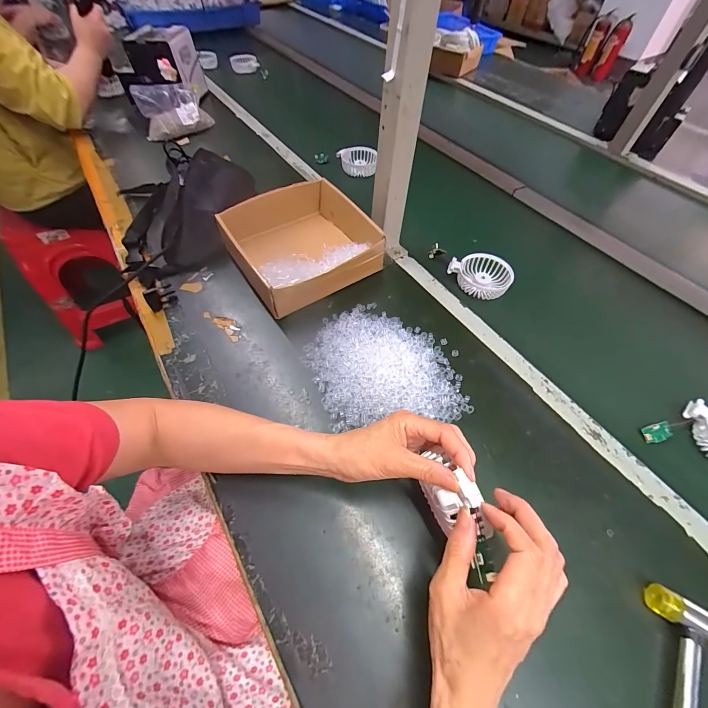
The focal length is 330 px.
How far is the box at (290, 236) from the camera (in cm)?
55.9
